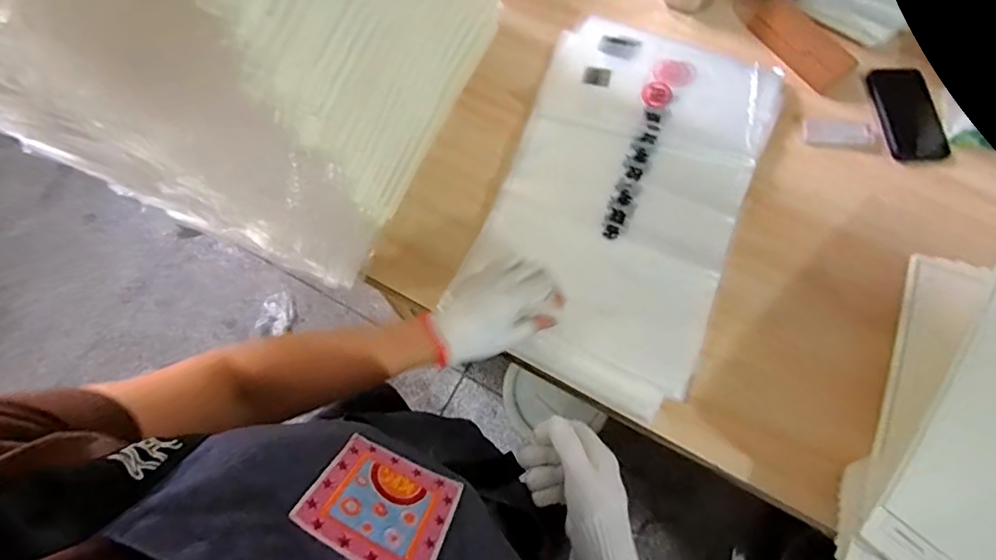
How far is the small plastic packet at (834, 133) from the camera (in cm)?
67.4
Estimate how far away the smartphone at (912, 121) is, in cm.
69.7
